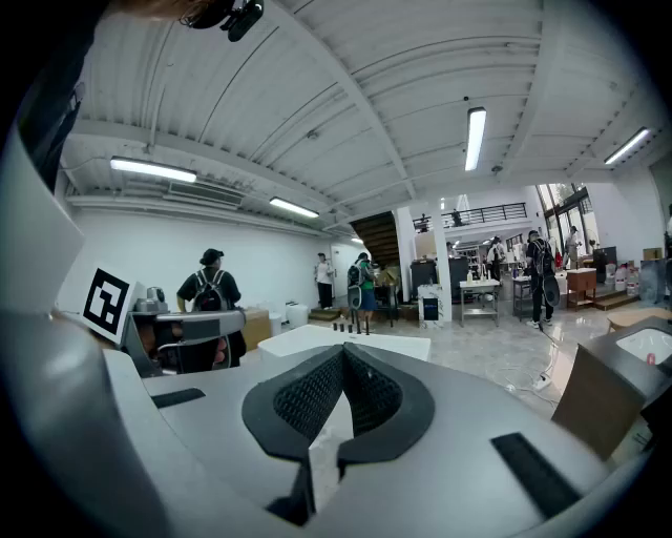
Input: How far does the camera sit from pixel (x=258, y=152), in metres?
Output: 1.74
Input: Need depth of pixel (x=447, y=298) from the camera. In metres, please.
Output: 2.87
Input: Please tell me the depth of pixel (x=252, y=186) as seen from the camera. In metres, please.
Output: 2.50
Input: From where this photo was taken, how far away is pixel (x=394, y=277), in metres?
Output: 3.56
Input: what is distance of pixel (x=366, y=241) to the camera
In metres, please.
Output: 5.24
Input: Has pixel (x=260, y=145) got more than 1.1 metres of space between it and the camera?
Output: yes
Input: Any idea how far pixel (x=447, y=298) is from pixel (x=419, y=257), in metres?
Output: 2.35
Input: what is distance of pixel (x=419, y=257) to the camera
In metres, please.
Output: 4.97
